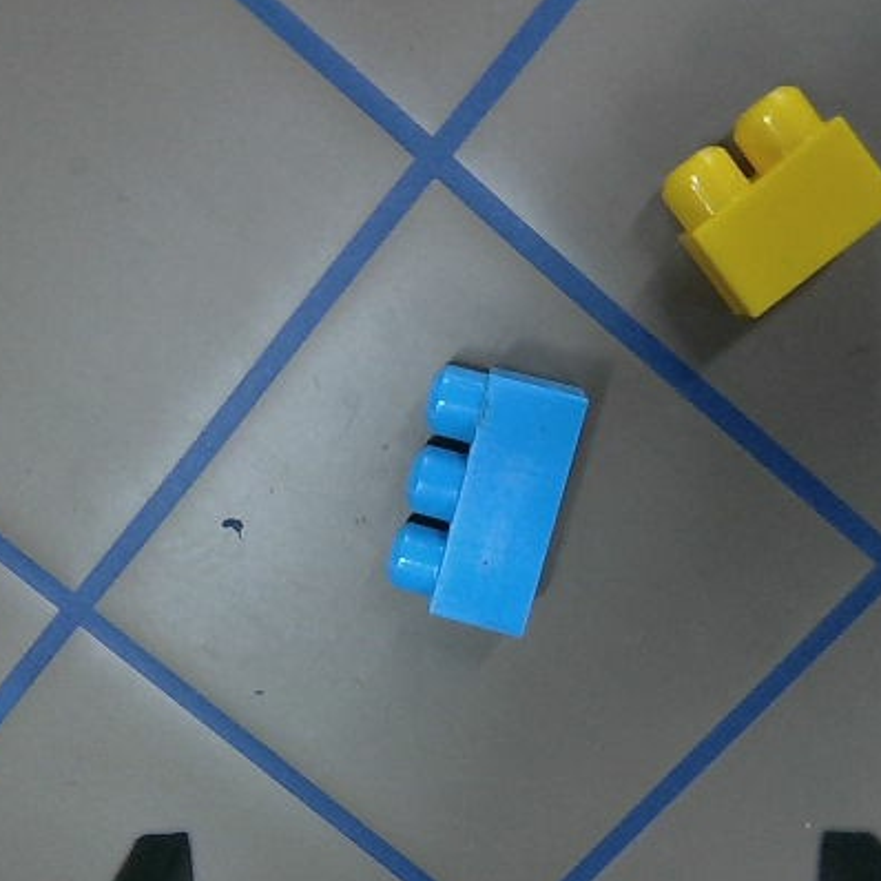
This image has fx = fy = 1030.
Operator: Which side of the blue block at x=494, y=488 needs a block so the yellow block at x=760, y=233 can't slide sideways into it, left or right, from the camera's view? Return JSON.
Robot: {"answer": "right"}
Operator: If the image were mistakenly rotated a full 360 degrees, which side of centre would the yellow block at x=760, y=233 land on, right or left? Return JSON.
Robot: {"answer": "right"}
